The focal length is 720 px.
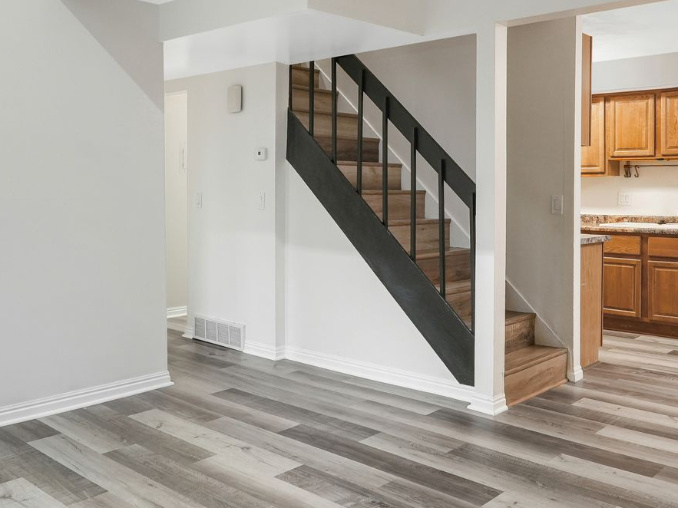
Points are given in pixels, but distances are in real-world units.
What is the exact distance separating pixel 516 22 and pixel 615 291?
3.36 metres

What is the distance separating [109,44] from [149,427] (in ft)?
7.22

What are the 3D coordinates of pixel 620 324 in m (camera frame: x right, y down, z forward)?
(2.54, 0.62, 6.52)

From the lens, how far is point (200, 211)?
5835 mm

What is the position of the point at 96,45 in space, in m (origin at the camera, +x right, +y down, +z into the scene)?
(-1.41, -1.22, 4.17)

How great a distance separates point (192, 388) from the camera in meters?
4.59

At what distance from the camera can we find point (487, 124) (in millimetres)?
4010

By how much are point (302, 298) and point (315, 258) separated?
0.33 metres

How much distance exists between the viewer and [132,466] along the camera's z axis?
337 centimetres

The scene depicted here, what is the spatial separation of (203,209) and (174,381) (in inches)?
62.3

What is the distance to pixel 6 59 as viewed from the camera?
3810mm

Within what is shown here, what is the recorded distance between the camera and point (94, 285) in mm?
4280

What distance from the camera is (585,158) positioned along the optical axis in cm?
694

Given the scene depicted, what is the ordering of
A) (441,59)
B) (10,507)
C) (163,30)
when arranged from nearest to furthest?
(10,507)
(163,30)
(441,59)

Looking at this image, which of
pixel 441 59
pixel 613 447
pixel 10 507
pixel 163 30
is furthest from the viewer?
pixel 441 59

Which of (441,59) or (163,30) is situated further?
(441,59)

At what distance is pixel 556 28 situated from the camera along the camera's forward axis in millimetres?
4761

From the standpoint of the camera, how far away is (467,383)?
4257 millimetres

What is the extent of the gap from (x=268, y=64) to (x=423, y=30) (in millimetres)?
1338

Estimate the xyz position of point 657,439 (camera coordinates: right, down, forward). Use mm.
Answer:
(1626, 933, 3729)

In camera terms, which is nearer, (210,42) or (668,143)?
(210,42)

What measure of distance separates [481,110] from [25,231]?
2592 millimetres

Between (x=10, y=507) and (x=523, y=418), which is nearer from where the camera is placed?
(x=10, y=507)
